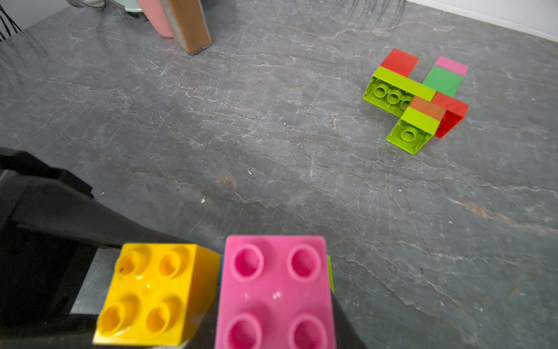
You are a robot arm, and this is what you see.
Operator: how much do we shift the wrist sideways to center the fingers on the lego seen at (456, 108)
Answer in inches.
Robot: 7.1in right, roughly.
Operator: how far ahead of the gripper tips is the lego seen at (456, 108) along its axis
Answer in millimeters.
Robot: The lego seen at (456, 108): 139mm.
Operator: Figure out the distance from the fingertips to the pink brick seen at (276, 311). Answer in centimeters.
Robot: The pink brick seen at (276, 311) is 4.6cm away.
